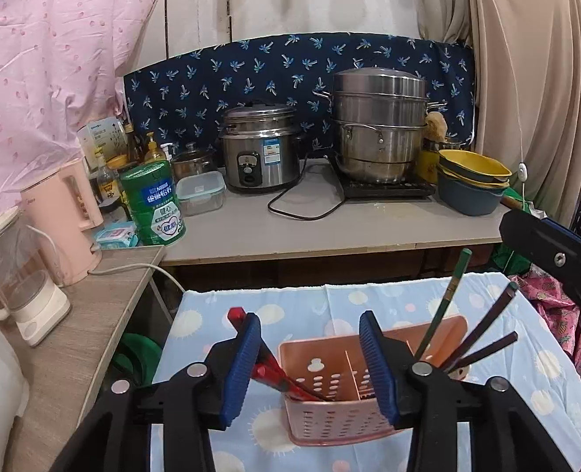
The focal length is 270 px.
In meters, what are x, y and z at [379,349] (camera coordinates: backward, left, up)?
(-0.088, -0.032, -0.041)

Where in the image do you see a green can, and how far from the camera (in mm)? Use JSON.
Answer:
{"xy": [154, 204], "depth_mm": 556}

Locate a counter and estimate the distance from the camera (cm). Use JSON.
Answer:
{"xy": [352, 230], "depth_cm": 61.5}

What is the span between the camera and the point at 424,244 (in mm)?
557

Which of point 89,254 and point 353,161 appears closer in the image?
point 89,254

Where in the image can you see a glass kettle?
[22,278]

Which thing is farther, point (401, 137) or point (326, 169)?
point (326, 169)

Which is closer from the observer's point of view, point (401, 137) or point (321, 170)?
point (401, 137)

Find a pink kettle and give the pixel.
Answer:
[66,221]

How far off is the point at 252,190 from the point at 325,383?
66.2 centimetres

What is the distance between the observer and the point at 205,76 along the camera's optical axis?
87.2cm

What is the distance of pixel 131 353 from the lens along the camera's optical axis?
0.540 metres

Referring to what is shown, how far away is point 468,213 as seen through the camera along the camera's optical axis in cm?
65.4

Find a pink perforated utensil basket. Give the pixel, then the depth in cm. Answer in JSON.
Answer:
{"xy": [334, 419], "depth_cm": 19.6}

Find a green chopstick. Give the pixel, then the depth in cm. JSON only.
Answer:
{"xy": [445, 303], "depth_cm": 16.6}

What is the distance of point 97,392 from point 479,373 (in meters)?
0.561

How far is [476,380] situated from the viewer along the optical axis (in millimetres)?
279

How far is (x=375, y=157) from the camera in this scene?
68.2 cm

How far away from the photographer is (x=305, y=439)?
240 millimetres

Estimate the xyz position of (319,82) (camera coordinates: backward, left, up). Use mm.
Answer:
(-892, -99, 574)

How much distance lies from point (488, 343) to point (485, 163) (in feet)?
2.064

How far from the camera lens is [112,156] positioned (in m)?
0.844

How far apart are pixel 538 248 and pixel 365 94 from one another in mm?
644
